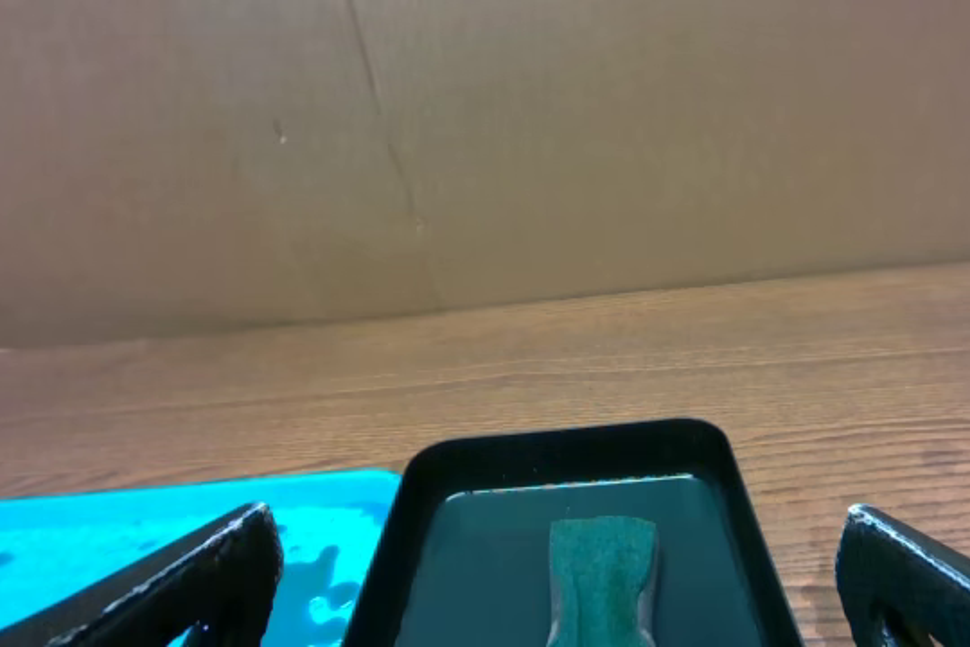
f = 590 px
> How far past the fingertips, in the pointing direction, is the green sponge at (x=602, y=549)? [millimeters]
143
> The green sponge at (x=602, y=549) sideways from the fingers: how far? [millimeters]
right: 22
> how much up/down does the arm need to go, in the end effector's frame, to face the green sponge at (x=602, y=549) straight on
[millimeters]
down: 150
